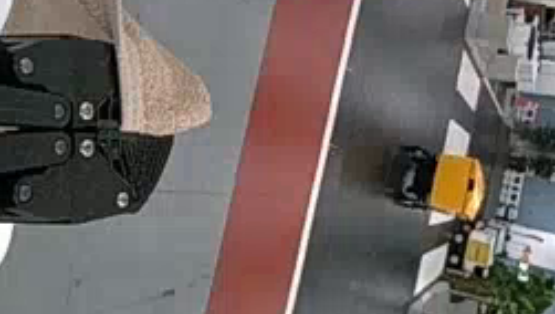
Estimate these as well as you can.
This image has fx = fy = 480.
which is deeper the spot at <412, 32> or the spot at <226, 266>
Answer in a sentence.
My answer is the spot at <412, 32>.
Looking at this photo, what's the depth of the spot at <321, 91>? Answer in a sentence.
That's 9.3 feet.
In this picture, how far from the camera is the spot at <416, 304>? Answer in a sentence.
The depth is 20.5 feet.
Please give distance of the spot at <224, 301> from the spot at <321, 91>. Answer in a sentence.
I get 4.2 feet.
Any idea how far the spot at <416, 304> is from the spot at <224, 255>? Answer in a sentence.
The distance is about 15.3 feet.
What's the depth to the spot at <224, 255>? Answer in a sentence.
I'd estimate 7.7 feet.
In this image, which is closer: the spot at <370, 180> or the spot at <224, 301>? Answer in a sentence.
That would be the spot at <224, 301>.
